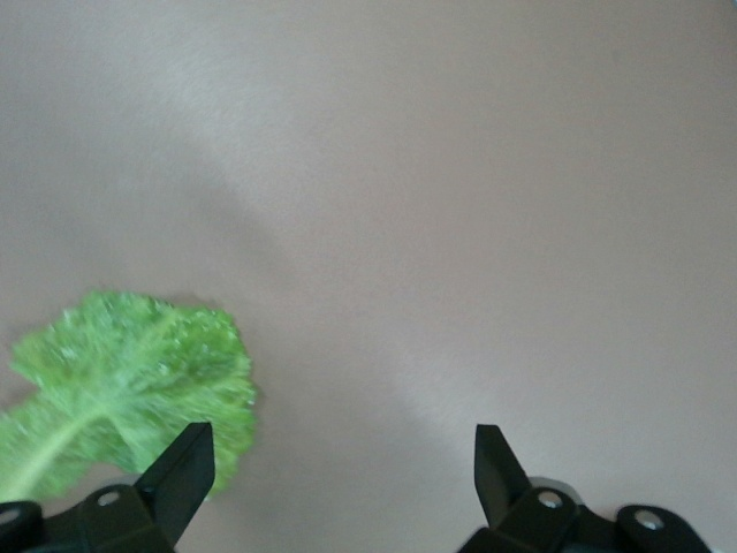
Next, the distance between point (17, 356) and point (173, 296). Report lengths in millimeters.
Answer: 85
distance point (312, 386) and point (671, 70)
Report lengths in millimeters.
Answer: 340
Point (547, 96) is how far from the camera in millimeters?
Answer: 302
Is point (173, 296) or is point (671, 70) the farther one from the camera?
Answer: point (671, 70)
